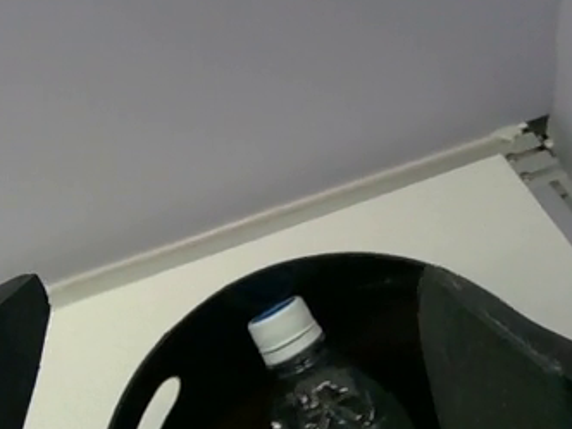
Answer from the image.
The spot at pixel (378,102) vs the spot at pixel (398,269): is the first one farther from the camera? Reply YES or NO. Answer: YES
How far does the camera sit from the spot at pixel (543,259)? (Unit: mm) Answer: 589
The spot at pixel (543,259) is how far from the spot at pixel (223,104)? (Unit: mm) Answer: 305
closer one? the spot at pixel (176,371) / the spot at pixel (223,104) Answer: spot at pixel (176,371)
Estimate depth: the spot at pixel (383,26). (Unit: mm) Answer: 577
